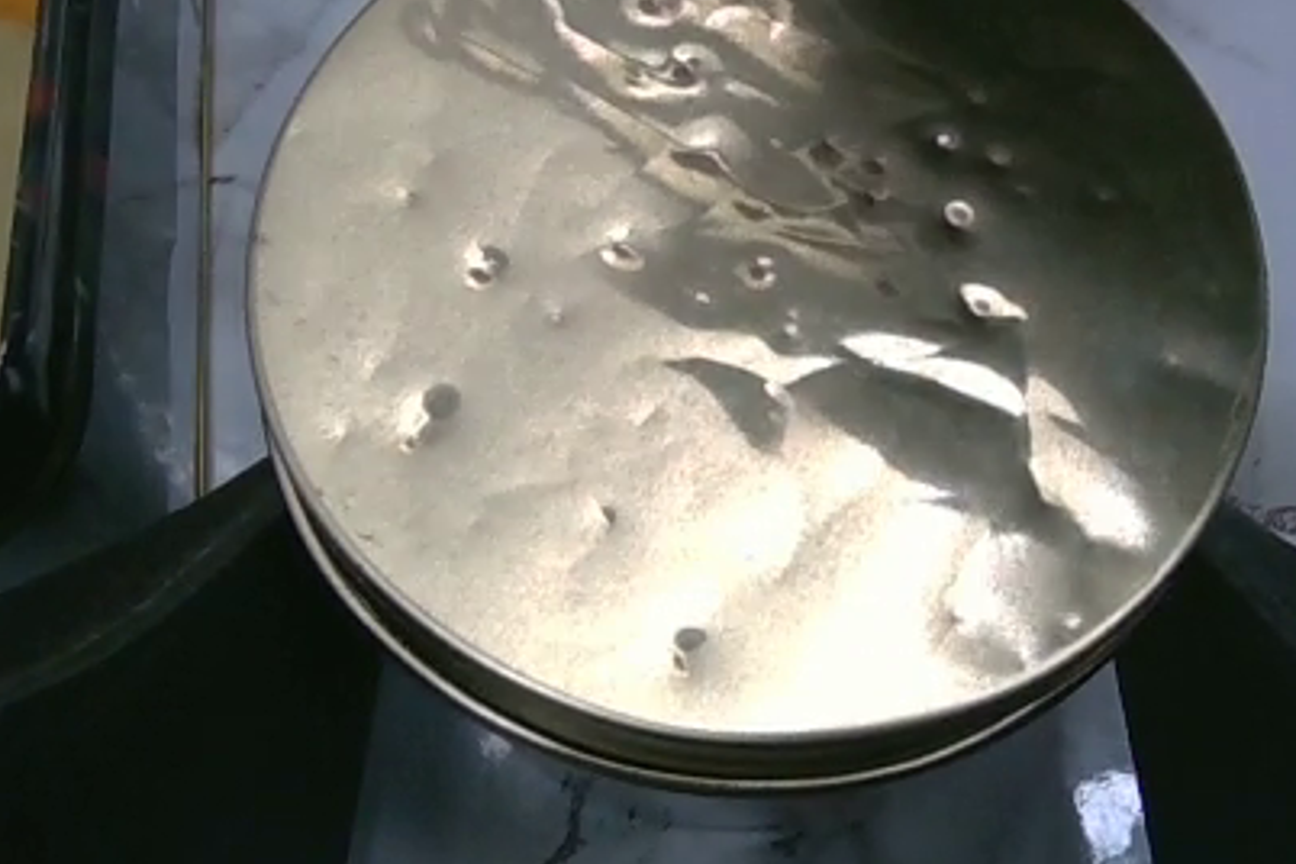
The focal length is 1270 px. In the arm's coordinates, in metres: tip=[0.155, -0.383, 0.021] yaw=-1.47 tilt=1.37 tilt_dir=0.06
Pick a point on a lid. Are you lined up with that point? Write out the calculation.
Lid: pixel (762, 285)
Spot straight below the gripper: (776, 477)
Error right in the image ≈ -0.009 m
Error up in the image ≈ -0.005 m, ignoring height (the point only appears above the landing spot because of the viewpoint)
Image right, in the arm's axes = (cos(yaw), sin(yaw)) = (cos(-1.47), sin(-1.47)) = (0.101, -0.995)
Image up, in the arm's axes = (-sin(yaw), cos(yaw)) = (0.995, 0.101)
Move = error right × image right + error up × image up = -0.009 × (0.101, -0.995) + (-0.005) × (0.995, 0.101) = (-0.006, 0.008) m
Goal = tip + move = (0.155, -0.383) + (-0.006, 0.008) = (0.149, -0.375) m
Distance to move = √((-0.006)² + 0.008²) = 0.010 m
Lined up (within 0.02 m)? 0.010 < 0.02, so yes
